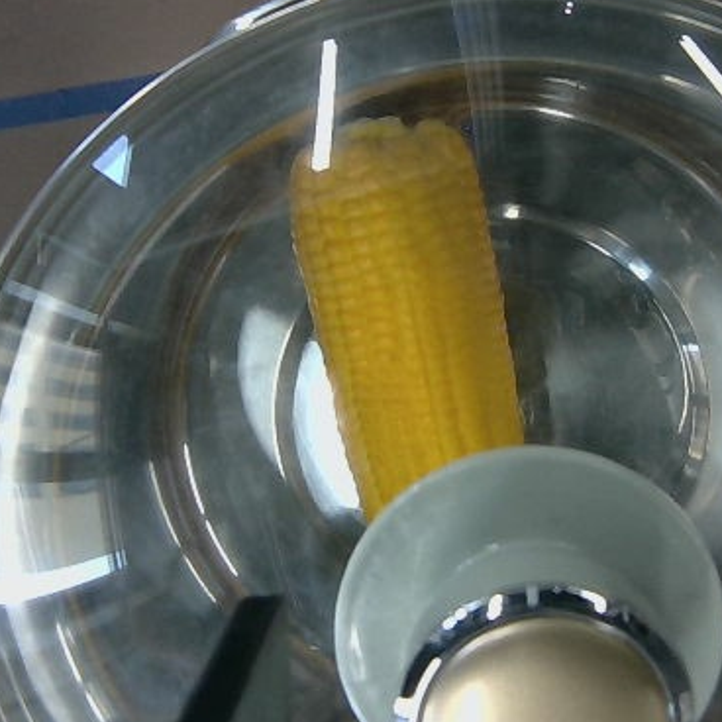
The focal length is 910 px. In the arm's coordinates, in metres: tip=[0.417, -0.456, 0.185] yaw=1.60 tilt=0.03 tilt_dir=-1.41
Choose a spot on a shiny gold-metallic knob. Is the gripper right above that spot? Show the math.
Shiny gold-metallic knob: at (540, 707)
Spot straight below the gripper: (534, 617)
Error right in the picture ≈ 0.000 m
Error up in the picture ≈ -0.007 m
Picture right, in the arm's axes = (cos(yaw), sin(yaw)) = (cos(1.60), sin(1.60)) = (-0.029, 1.000)
Picture up, in the arm's axes = (-sin(yaw), cos(yaw)) = (-1.000, -0.029)
Move = error right · picture right + error up · picture up = 0.000 · (-0.029, 1.000) + (-0.007) · (-1.000, -0.029) = (0.007, 0.000) m
Goal = tip + move = (0.417, -0.456) + (0.007, 0.000) = (0.424, -0.456) m
Distance to move = √(0.007² + 0.000²) = 0.007 m
Lined up (within 0.02 m)? 0.007 < 0.02, so yes
